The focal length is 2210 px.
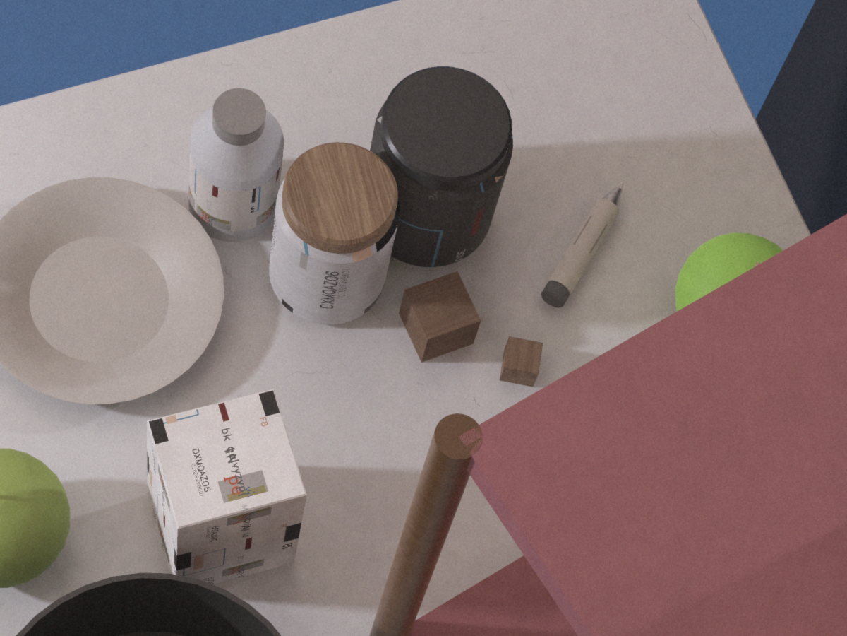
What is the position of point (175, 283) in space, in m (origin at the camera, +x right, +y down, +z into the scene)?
(-0.147, -0.021, 1.313)

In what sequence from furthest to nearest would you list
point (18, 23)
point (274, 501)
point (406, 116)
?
point (18, 23), point (406, 116), point (274, 501)

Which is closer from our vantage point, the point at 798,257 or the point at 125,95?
the point at 798,257

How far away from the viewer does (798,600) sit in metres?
0.93

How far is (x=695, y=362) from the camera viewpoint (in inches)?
38.30

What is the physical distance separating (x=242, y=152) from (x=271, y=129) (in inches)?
0.96

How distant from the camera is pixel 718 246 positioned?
4.266 feet

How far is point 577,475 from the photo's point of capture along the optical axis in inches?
37.20

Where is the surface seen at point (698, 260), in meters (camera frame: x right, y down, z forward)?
(0.162, -0.034, 1.301)

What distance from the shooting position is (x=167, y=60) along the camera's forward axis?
2.11 metres

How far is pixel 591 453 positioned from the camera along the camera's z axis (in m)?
0.95

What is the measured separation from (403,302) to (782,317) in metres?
0.37

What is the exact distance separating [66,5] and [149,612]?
1053 millimetres

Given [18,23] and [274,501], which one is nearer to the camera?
[274,501]

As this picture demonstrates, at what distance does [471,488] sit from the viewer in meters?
1.29

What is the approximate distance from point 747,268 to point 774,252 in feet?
0.08

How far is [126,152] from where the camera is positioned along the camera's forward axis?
1.35 m

